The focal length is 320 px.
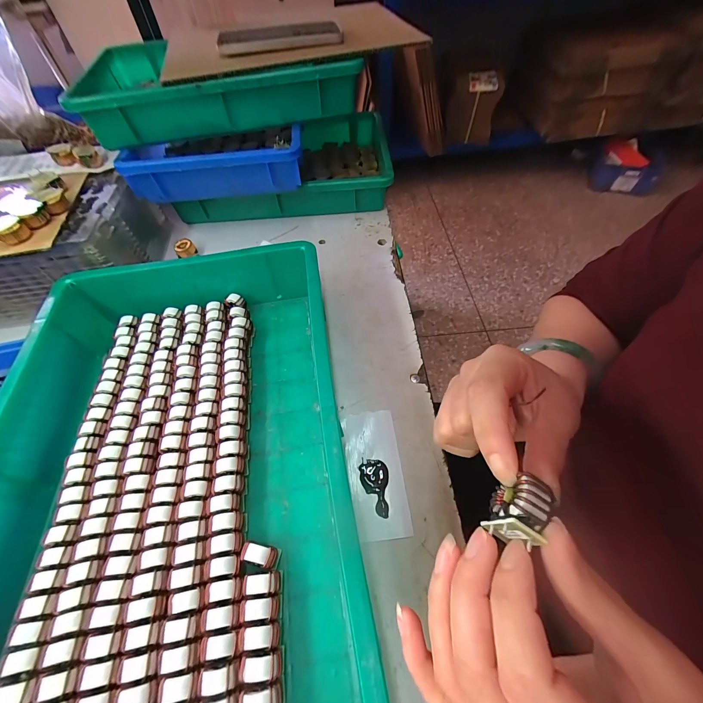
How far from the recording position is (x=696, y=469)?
0.170m

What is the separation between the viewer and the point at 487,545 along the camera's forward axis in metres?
0.125

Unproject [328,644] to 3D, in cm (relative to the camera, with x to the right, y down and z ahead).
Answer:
(-1.6, 21.2, 22.9)

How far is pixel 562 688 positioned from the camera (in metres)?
0.092

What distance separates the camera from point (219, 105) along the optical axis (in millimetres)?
407

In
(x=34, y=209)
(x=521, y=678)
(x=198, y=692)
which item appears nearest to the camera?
(x=521, y=678)

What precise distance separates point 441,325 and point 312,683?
1213 millimetres

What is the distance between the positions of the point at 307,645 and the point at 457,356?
1.109 metres

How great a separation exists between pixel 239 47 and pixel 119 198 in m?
0.268

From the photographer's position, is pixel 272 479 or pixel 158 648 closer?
pixel 158 648

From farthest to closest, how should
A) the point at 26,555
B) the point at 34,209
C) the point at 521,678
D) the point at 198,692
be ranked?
the point at 34,209, the point at 26,555, the point at 198,692, the point at 521,678

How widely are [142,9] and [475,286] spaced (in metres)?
1.334

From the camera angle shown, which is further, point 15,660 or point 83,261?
point 83,261

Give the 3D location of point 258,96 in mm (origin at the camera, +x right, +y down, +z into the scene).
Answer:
(-122, -334, 414)

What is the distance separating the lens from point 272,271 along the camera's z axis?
15.36 inches

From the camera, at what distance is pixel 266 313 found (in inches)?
16.24

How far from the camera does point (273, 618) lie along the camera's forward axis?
0.221 m

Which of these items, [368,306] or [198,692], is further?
[368,306]

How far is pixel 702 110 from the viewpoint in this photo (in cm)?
174.8

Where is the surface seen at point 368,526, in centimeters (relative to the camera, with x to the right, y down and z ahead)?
(1.5, 15.0, 27.1)

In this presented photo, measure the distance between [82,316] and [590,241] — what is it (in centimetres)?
204.0

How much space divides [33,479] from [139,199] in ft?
1.227

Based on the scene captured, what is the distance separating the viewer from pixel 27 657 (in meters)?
0.211
